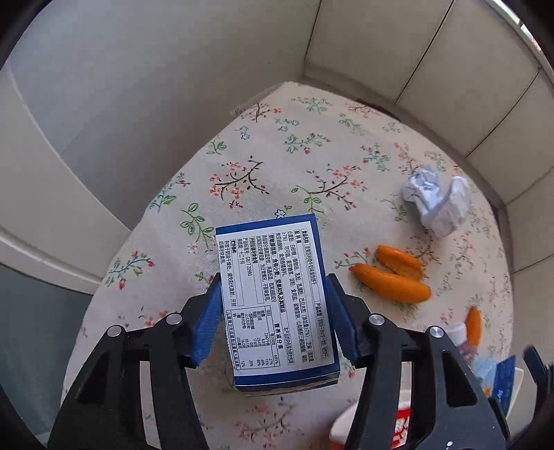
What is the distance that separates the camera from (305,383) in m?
0.09

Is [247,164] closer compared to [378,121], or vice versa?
[247,164]

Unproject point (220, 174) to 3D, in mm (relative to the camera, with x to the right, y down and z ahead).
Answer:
(-53, -48, 191)

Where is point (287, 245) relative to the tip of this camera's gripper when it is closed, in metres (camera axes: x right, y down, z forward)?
(0.006, -0.025, -0.017)

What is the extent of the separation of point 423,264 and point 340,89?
2.738 feet

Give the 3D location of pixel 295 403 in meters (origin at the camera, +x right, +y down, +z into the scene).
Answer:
(0.014, 0.138, 0.123)

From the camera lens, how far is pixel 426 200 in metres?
0.17

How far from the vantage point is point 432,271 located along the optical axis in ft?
0.59

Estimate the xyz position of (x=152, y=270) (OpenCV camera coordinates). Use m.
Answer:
(-0.098, 0.035, 0.145)

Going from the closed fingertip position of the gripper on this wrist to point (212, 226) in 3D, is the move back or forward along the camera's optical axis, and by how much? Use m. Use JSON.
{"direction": "forward", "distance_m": 0.040}

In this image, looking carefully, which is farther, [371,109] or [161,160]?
[161,160]

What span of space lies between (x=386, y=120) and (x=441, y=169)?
110mm

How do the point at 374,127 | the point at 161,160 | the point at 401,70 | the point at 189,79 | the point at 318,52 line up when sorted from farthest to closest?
the point at 318,52
the point at 401,70
the point at 161,160
the point at 189,79
the point at 374,127

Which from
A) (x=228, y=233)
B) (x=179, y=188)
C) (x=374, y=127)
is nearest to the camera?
(x=228, y=233)

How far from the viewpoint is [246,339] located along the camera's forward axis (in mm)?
97

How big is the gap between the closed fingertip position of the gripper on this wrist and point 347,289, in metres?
0.07

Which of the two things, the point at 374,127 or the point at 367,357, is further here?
the point at 374,127

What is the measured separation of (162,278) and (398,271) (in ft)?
0.65

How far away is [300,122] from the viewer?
0.763ft

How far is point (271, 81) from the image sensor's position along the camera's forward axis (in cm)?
54.8

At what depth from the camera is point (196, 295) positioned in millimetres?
145

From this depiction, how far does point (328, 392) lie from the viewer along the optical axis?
0.425 ft

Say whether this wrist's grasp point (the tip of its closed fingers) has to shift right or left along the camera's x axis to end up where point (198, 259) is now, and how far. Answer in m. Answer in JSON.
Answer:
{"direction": "left", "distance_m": 0.060}

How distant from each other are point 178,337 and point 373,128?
293mm

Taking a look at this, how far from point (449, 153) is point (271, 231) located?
3.271ft

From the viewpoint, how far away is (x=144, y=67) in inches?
7.08

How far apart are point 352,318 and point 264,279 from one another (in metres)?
0.05
